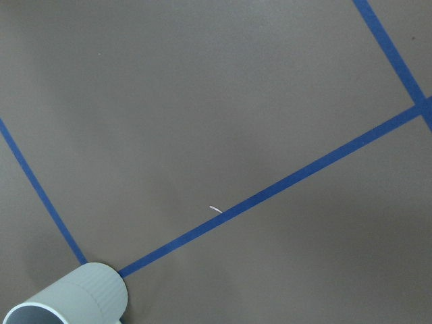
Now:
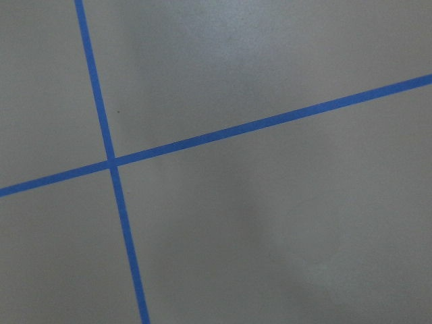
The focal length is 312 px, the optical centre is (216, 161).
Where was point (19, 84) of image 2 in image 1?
[260, 50]
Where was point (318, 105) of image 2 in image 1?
out of view
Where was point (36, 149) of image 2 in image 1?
[308, 122]
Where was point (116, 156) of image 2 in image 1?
[426, 96]
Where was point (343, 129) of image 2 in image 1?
out of view
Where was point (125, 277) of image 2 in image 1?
out of view
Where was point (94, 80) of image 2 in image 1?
[365, 9]
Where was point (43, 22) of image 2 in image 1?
out of view
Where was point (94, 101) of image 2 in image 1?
[373, 36]
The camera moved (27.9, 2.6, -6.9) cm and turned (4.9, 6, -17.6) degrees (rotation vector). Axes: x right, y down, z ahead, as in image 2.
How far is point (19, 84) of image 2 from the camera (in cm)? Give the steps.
In image 1: (260, 50)
Lens distortion: small
Corrected for the turn = (260, 50) rotated by (-4.9, -6, 17.6) degrees = (253, 93)
Shift in x = 253 − 19 = 234 px
Pixels from centre = 253 − 216 = 37 px
Depth = (focal length × move right − pixels from centre × move ahead) / shift = (312 × 27.9 − 37 × (-6.9)) / 234 = (8704.8 − (-255.3)) / 234 = 8960.1 / 234 = 38.3 cm
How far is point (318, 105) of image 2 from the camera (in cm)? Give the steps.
In image 1: out of view, so can't triangulate
Estimated depth ≈ 33.6 cm
